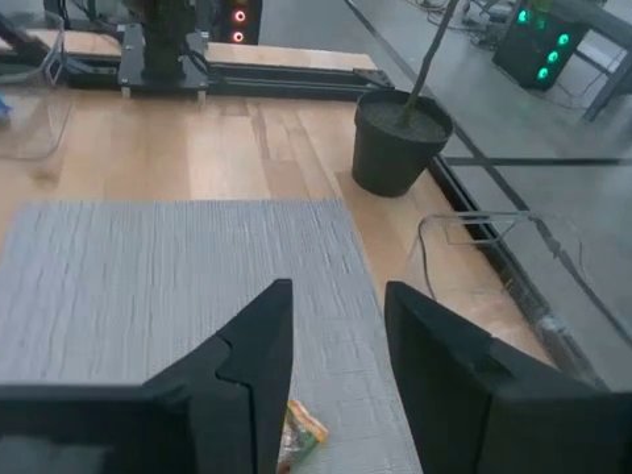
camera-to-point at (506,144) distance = 2.57 metres
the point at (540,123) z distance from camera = 2.87 metres
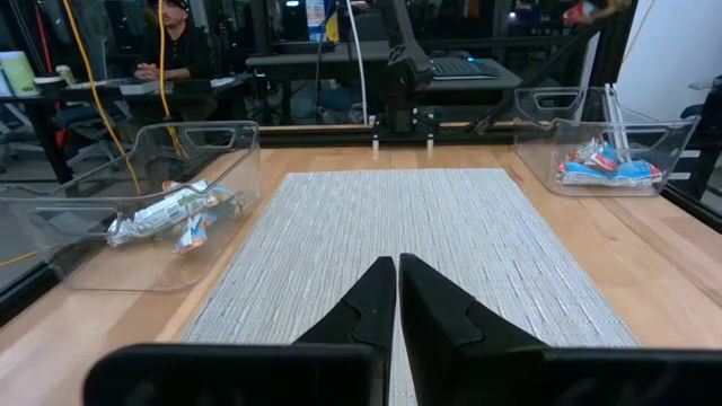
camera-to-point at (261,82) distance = 1.12 metres
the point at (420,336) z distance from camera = 0.08 metres
